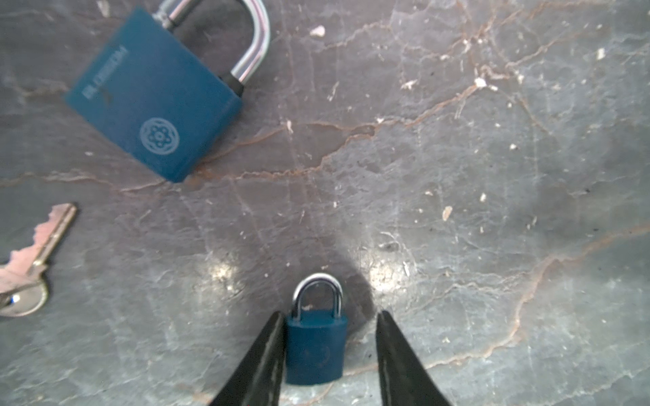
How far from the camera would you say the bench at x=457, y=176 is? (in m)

Around 0.102 m.

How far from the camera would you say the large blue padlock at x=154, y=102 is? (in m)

Around 0.068 m.

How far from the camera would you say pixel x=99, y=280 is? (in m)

Around 0.084 m.

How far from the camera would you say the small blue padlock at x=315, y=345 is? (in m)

Around 0.087 m.

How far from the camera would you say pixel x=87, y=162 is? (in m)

Around 0.079 m.

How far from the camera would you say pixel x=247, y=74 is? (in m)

Around 0.077 m.

